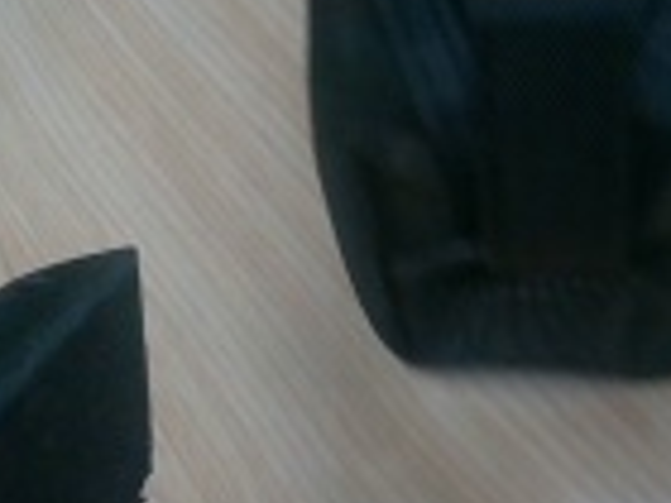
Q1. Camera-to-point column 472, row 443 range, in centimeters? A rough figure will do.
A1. 17

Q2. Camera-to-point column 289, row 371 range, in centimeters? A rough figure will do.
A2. 19

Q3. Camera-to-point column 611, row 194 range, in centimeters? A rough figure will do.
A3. 13

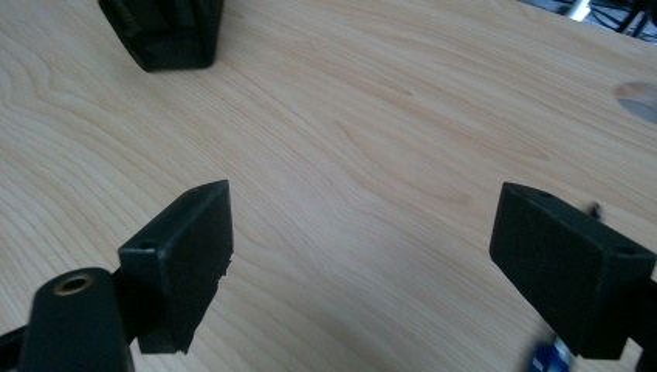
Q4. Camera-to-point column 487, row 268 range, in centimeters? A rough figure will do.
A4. 17

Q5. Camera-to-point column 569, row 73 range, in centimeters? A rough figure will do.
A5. 26

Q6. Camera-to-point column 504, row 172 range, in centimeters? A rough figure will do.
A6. 20

